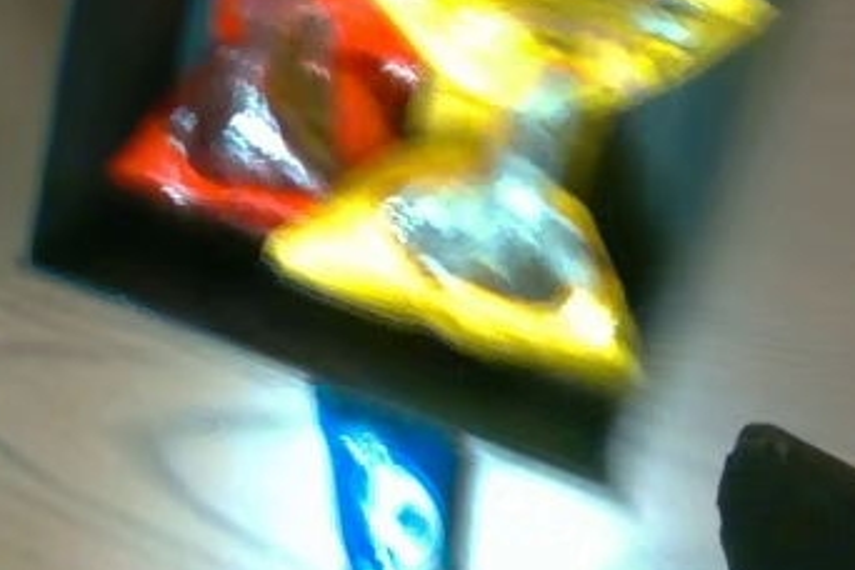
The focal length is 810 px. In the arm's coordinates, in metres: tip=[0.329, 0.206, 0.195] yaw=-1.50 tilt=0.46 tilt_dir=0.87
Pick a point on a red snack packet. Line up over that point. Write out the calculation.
Red snack packet: at (283, 116)
Spot straight below the gripper: (499, 257)
Error right in the image ≈ -0.073 m
Error up in the image ≈ 0.040 m
Image right, in the arm's axes = (cos(yaw), sin(yaw)) = (cos(-1.50), sin(-1.50)) = (0.071, -0.997)
Image up, in the arm's axes = (-sin(yaw), cos(yaw)) = (0.997, 0.071)
Move = error right · image right + error up · image up = -0.073 · (0.071, -0.997) + 0.040 · (0.997, 0.071) = (0.035, 0.076) m
New position = tip + move = (0.329, 0.206) + (0.035, 0.076) = (0.364, 0.282) m
Distance to move = √(0.035² + 0.076²) = 0.084 m
Already lined up (within 0.02 m)? 0.084 ≥ 0.02, so no
